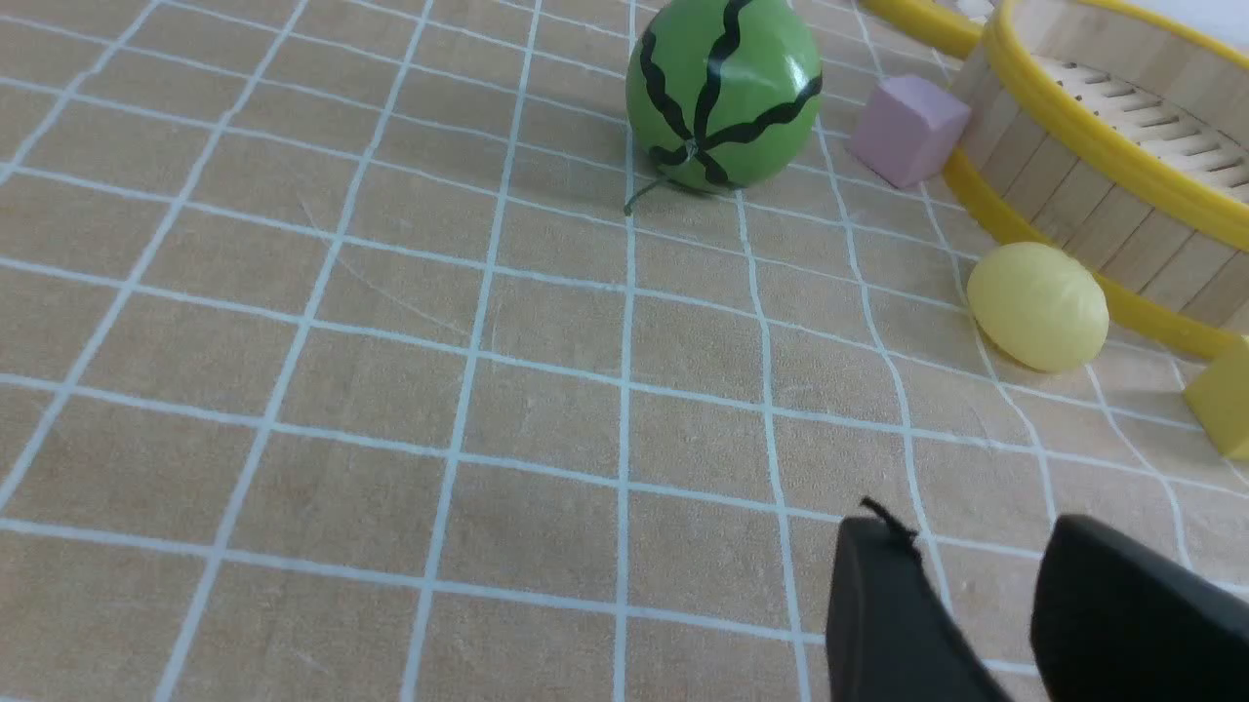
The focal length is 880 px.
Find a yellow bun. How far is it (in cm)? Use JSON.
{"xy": [1034, 293], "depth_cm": 32.6}
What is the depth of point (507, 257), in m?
0.295
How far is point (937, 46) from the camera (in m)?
0.540
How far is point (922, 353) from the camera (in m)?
0.325
